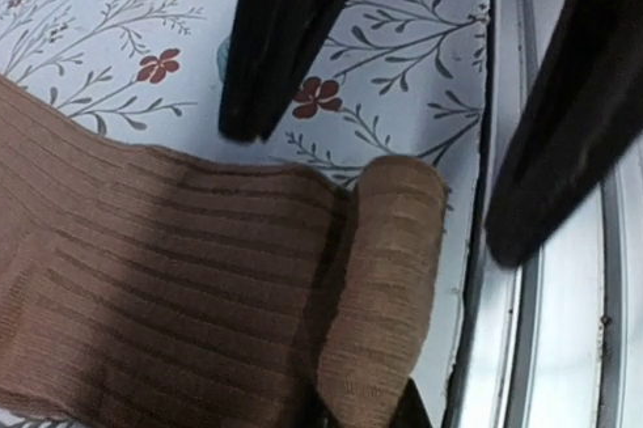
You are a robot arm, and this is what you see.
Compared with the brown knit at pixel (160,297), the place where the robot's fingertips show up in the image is lower.
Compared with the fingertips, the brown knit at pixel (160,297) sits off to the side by 0.051 metres left.
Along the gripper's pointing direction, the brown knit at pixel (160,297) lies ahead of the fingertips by 0.015 metres.
